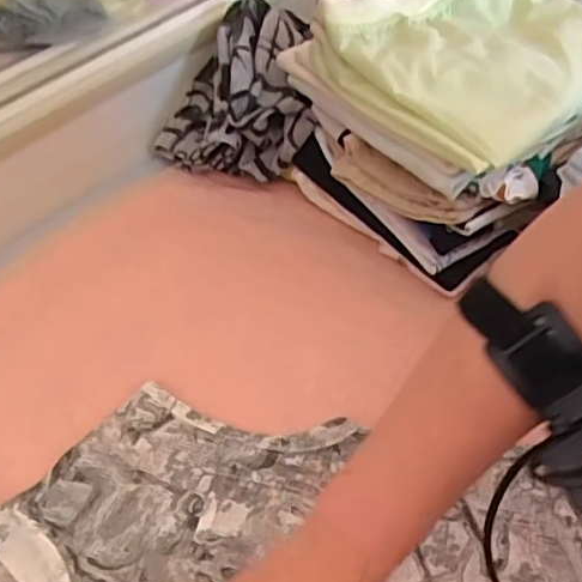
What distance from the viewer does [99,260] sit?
574 mm

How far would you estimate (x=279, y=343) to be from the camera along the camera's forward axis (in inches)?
22.63

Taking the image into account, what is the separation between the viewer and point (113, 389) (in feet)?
1.744

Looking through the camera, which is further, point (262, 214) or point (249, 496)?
point (262, 214)

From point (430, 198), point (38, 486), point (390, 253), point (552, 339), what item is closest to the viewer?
point (552, 339)

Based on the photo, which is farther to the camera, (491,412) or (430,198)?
(430,198)

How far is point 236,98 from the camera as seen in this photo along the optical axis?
594mm

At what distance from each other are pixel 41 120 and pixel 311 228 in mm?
240

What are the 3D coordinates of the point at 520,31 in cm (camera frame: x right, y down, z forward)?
(18.6, -21.0, 56.6)

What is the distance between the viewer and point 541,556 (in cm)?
44.8

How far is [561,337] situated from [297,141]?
38.6 centimetres

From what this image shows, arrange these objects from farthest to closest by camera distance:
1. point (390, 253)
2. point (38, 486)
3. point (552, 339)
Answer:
point (390, 253)
point (38, 486)
point (552, 339)

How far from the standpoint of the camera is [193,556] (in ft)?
1.444

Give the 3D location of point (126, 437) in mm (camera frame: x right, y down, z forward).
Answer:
(-115, 103, 486)

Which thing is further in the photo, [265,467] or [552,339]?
[265,467]

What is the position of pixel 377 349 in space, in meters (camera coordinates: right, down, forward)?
(0.071, 0.047, 0.562)

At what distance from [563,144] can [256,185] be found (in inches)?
10.50

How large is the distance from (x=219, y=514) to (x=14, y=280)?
0.800 feet

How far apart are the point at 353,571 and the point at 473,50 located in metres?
0.396

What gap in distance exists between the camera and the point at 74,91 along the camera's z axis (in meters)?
0.555

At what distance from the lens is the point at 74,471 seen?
1.530 ft

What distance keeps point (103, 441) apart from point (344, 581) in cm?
21.9

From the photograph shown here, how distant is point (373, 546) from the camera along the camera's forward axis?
0.328m
